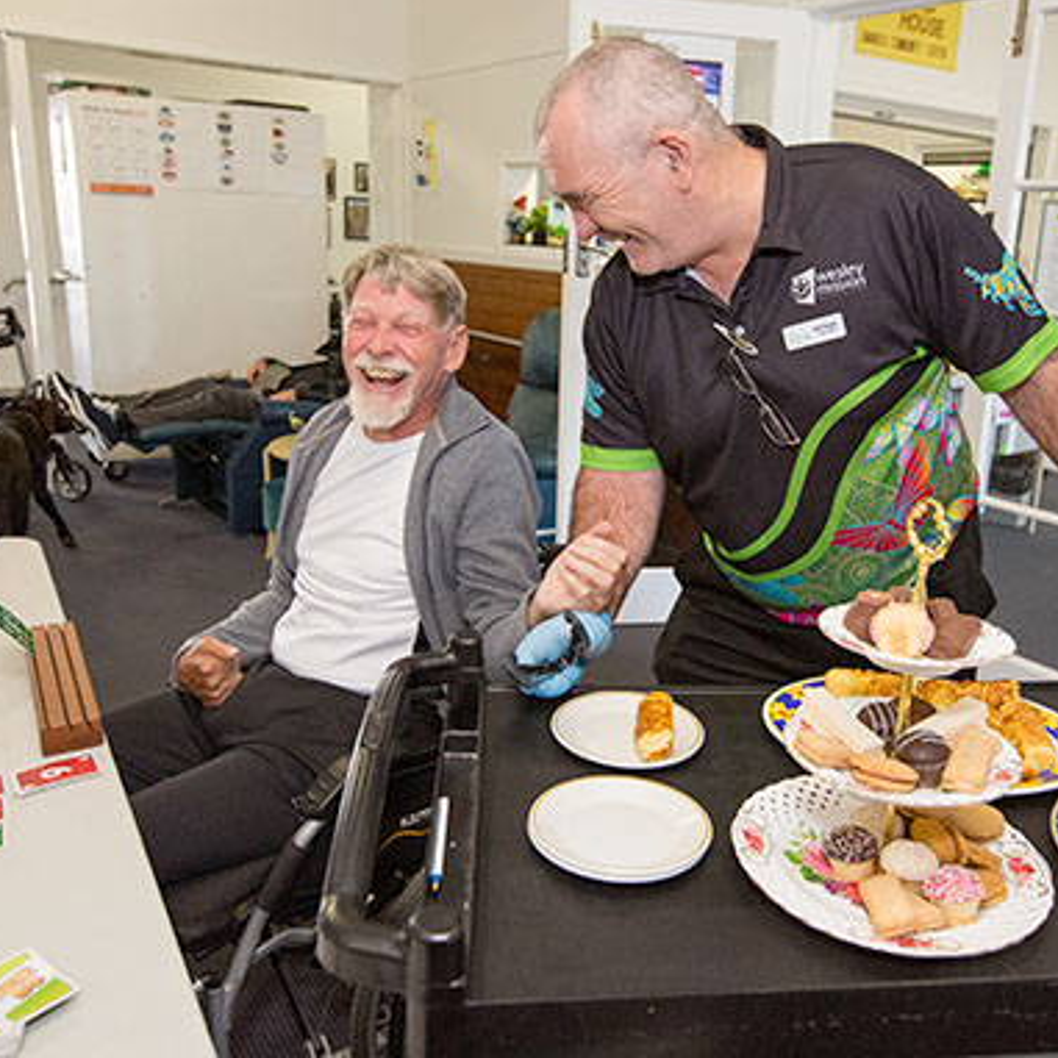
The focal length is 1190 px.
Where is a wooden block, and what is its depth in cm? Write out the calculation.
Position in the image: (62, 692)
Edge pixels: (51, 626), (73, 751)
Size in pixels = sqrt((73 - 51)**2 + (751 - 626)**2) = 127 px
True size ~ 13.7 cm
Distance = focal length * true size / size in pixels = 1190 * 13.7 / 127 = 128.4 cm
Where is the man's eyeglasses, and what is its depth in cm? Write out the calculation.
Position in the image: (756, 392)
Edge pixels: (717, 323), (790, 448)
Size in pixels = sqrt((790 - 717)**2 + (448 - 323)**2) = 145 px
True size ~ 15.3 cm
Distance = focal length * true size / size in pixels = 1190 * 15.3 / 145 = 125.6 cm
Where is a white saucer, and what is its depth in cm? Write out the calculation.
Position in the image: (620, 828)
Edge pixels: (526, 820), (709, 837)
Size in pixels = sqrt((709 - 526)**2 + (837 - 820)**2) = 184 px
True size ~ 13.2 cm
Distance = focal length * true size / size in pixels = 1190 * 13.2 / 184 = 85.4 cm
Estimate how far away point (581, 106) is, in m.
1.159
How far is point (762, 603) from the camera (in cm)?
138.5
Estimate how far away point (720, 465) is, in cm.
129.9
